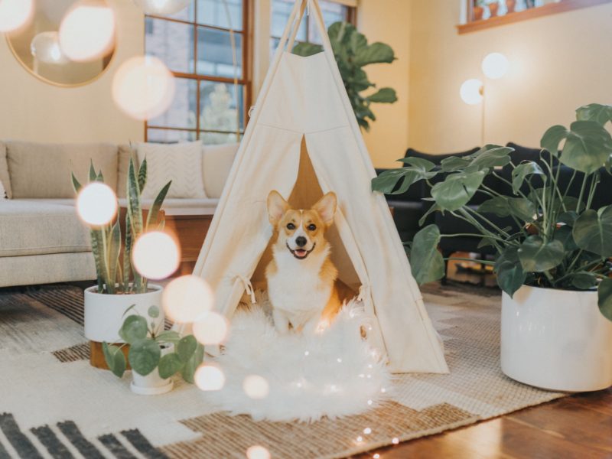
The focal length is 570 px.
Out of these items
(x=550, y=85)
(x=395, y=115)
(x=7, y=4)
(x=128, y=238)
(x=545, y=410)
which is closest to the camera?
(x=545, y=410)

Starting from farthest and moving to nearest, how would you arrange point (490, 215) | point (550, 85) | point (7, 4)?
point (550, 85) > point (7, 4) > point (490, 215)

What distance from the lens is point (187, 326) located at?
6.64 feet

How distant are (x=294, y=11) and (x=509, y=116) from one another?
4026 mm

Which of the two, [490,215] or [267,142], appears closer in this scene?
[267,142]

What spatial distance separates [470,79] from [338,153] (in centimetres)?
436

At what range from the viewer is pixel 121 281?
6.46ft

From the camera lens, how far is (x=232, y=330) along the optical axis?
207cm

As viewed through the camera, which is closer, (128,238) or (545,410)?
(545,410)

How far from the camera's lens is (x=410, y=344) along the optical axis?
1962 millimetres

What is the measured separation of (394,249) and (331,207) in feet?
0.88

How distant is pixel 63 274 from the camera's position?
2.38 m

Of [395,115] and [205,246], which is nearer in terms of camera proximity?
[205,246]

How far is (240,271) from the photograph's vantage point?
6.91 ft

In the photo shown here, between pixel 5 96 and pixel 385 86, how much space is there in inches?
152

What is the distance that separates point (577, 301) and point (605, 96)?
150 inches

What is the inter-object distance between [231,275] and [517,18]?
4617 millimetres

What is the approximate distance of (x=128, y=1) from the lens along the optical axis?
16.1 feet

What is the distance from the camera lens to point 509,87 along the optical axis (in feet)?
18.4

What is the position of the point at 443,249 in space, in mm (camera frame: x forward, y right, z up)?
(3902, 933, -138)

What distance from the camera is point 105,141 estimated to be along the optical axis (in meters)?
4.91

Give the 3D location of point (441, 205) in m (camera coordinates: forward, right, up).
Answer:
(1.69, 0.40, 0.07)

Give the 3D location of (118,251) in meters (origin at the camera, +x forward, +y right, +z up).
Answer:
(1.95, -0.63, -0.07)
